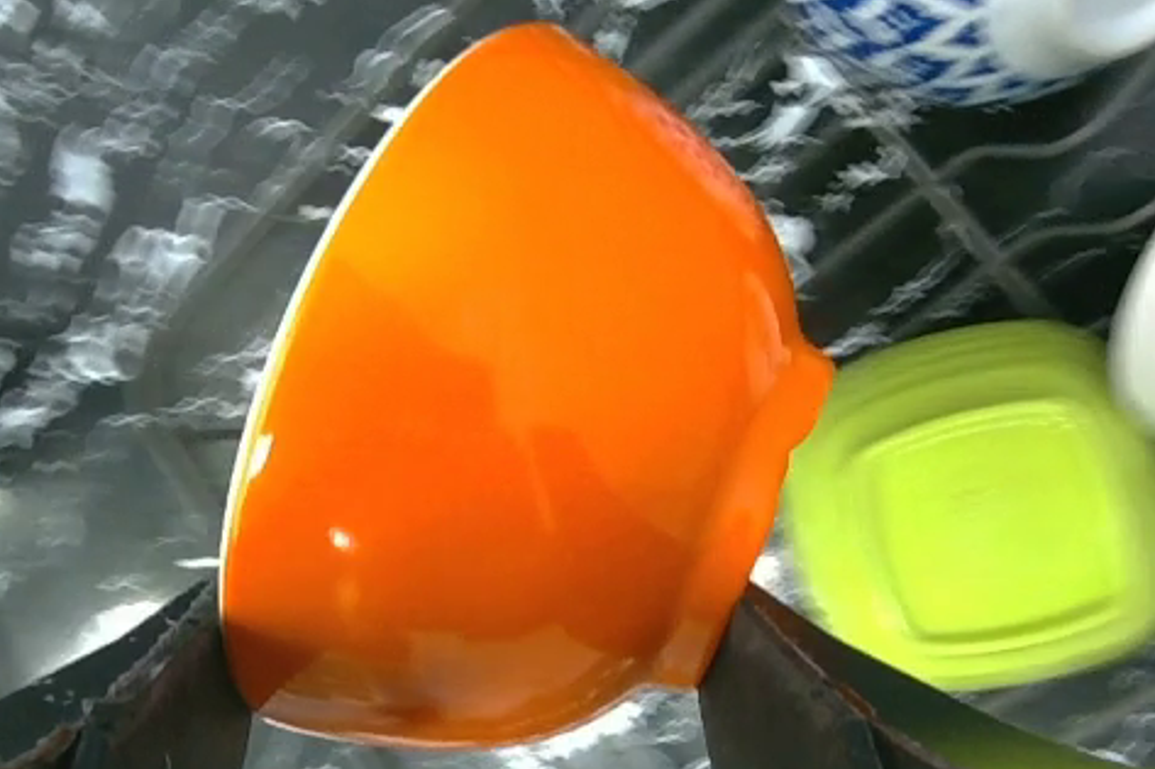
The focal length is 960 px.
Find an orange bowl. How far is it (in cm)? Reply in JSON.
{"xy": [543, 386], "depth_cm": 10.5}
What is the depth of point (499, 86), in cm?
11.1
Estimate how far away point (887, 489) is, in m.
0.25
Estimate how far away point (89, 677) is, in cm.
9.7
